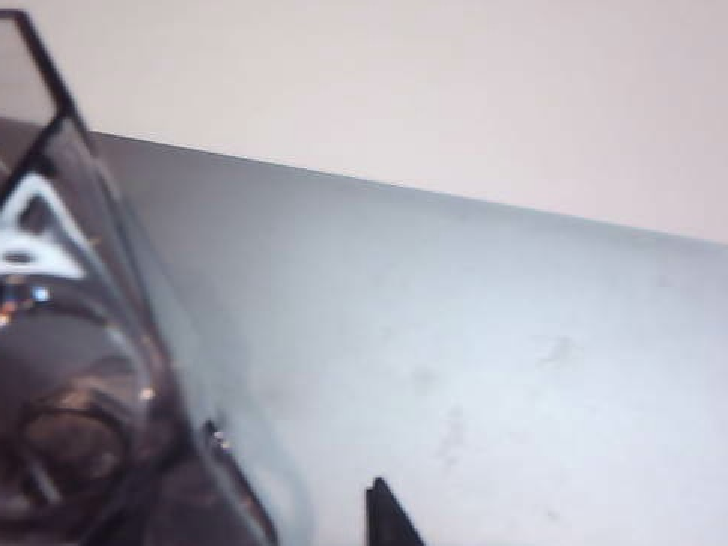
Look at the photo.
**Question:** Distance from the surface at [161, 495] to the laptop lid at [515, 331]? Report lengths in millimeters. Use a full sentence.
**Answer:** The estimated distance from the surface at [161, 495] to the laptop lid at [515, 331] is 95 mm.

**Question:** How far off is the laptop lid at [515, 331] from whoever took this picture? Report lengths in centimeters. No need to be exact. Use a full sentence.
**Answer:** The laptop lid at [515, 331] has a depth from the camera of 18 cm.

